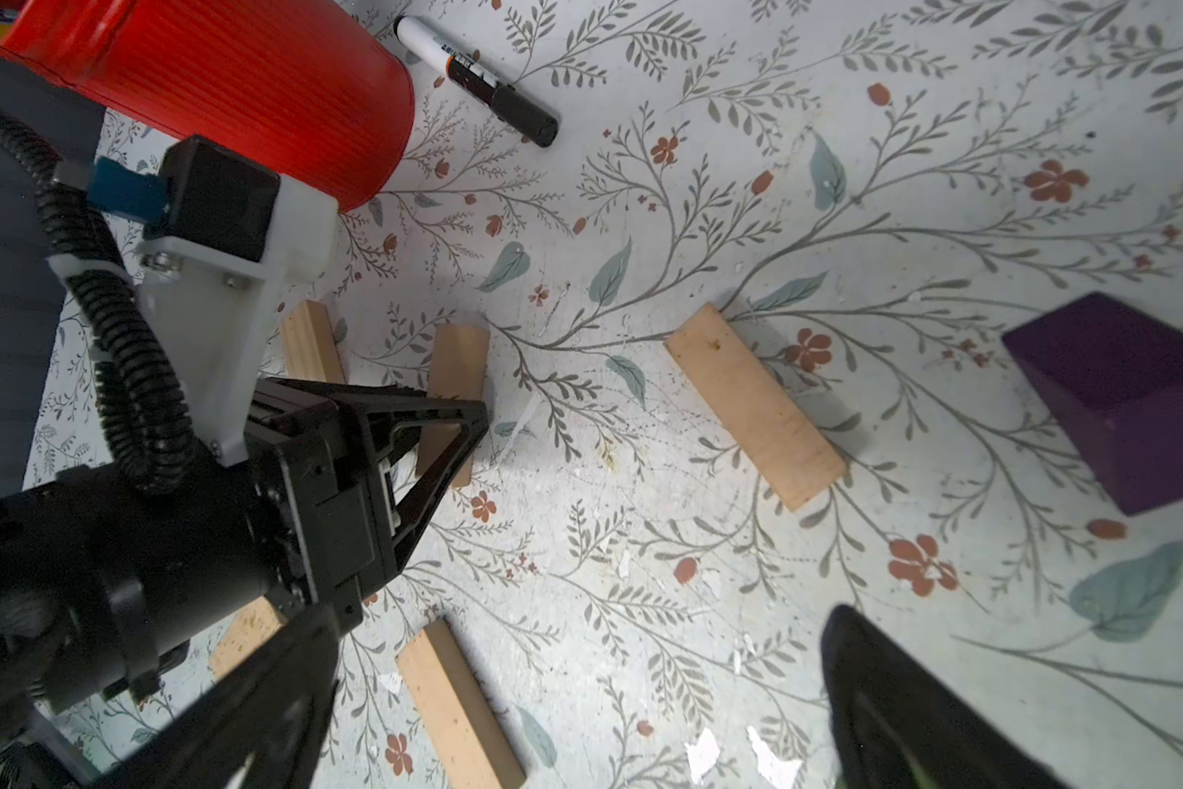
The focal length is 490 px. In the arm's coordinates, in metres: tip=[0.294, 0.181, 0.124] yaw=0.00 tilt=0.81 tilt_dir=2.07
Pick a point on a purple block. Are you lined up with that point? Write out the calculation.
Purple block: pixel (1131, 411)
Going straight down, the gripper lands at: (705, 546)
Gap right in the picture: about 0.118 m
Gap up in the picture: about 0.042 m
Picture right, in the arm's axes = (cos(yaw), sin(yaw)) = (cos(0.00), sin(0.00)) = (1.000, 0.000)
Picture up, in the arm's axes = (-sin(yaw), cos(yaw)) = (0.000, 1.000)
Move = gap right * picture right + gap up * picture up = 0.118 * (1.000, 0.000) + 0.042 * (0.000, 1.000) = (0.118, 0.042) m
Goal = tip + move = (0.294, 0.181) + (0.118, 0.042) = (0.412, 0.223) m
Length of the move = sqrt(0.118^2 + 0.042^2) = 0.125 m
Lined up (within 0.02 m)? 0.125 >= 0.02, so no
